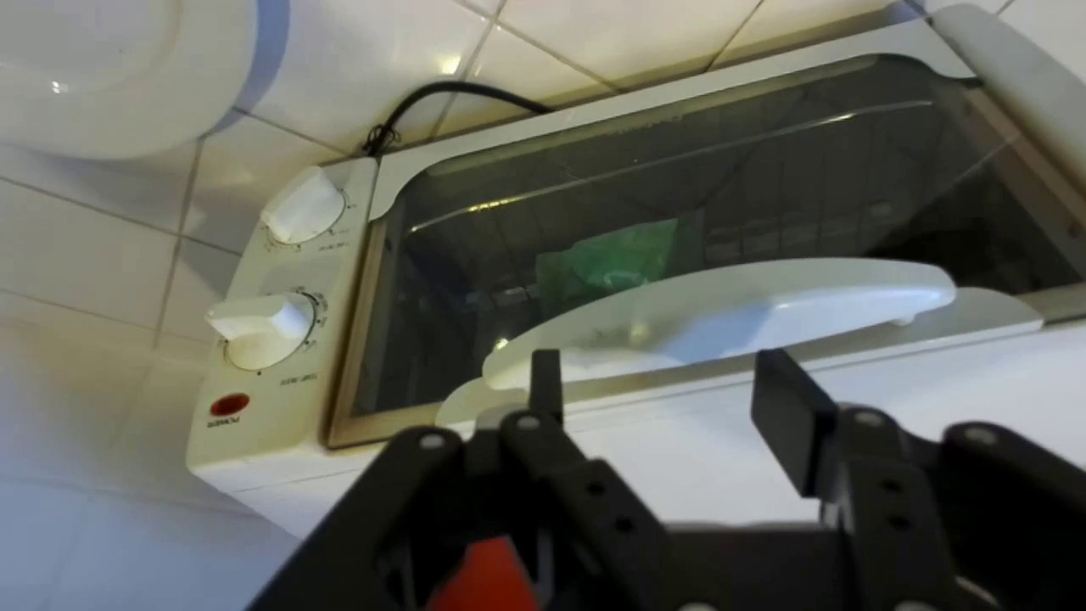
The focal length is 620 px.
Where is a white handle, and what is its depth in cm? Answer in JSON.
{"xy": [722, 309], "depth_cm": 17.9}
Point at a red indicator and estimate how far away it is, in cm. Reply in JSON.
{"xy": [228, 404], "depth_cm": 24.4}
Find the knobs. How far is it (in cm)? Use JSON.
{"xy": [262, 328], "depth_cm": 24.9}
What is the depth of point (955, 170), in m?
0.268
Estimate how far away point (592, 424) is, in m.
0.217
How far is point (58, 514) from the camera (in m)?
0.407
